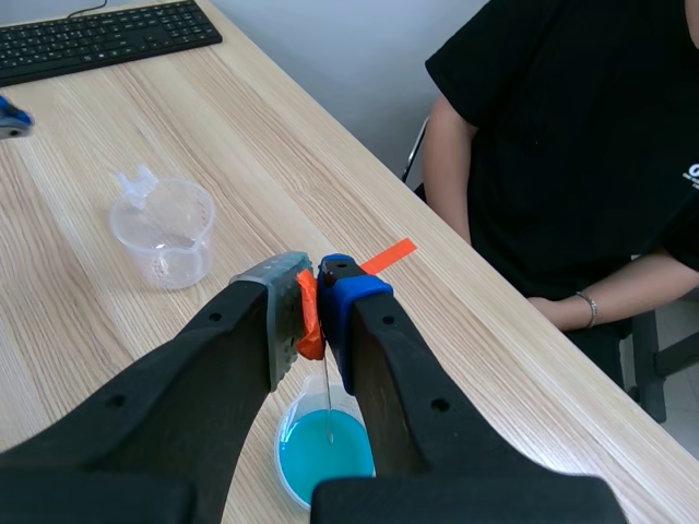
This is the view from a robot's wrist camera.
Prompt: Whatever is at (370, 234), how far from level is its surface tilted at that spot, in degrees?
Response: 0°.

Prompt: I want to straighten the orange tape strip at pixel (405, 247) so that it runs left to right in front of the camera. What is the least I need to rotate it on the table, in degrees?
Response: 38°.

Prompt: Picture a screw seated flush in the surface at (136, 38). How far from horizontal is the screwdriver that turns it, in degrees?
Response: 85°.

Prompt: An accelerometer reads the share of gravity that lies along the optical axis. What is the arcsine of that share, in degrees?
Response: 55°.

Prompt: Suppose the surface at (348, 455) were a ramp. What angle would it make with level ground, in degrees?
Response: 15°.

